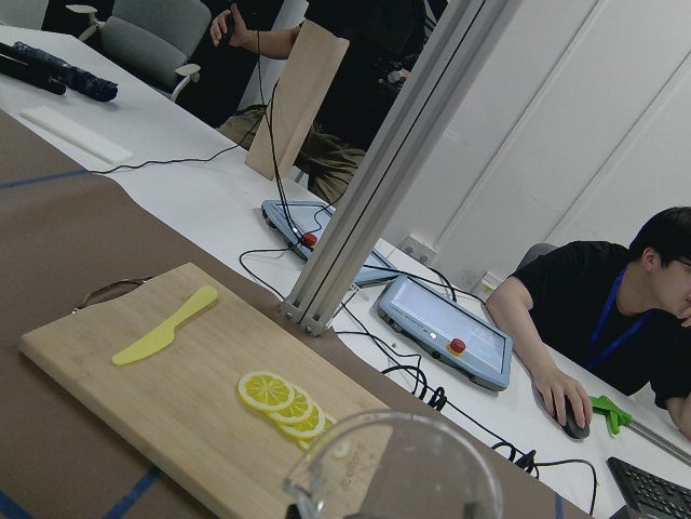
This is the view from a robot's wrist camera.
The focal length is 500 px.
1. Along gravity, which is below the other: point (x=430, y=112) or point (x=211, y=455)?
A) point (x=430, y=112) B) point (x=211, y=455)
B
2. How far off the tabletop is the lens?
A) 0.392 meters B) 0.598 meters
A
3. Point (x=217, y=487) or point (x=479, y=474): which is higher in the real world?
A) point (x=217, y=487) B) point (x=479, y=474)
B
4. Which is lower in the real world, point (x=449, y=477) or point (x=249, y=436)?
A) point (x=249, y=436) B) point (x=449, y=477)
A
